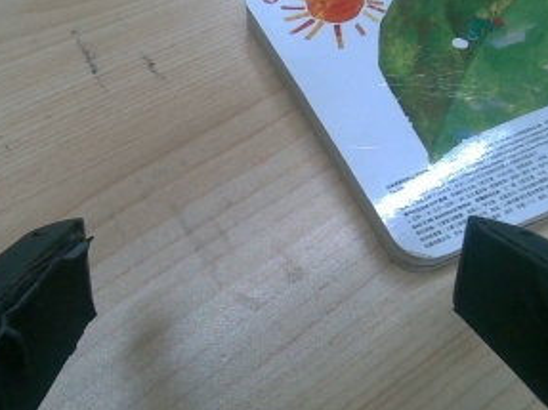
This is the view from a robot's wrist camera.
What's farther from the viewpoint: the surface at <445, 176> or the surface at <241, 86>? Answer: Probably the surface at <241, 86>.
What is the Euclidean distance between the surface at <132, 128> and the surface at <478, 222>? No need to be exact. Answer: The distance is about 12 cm.
Which is the more distant of the surface at <478, 222> and the surface at <180, 296>? Answer: It would be the surface at <180, 296>.
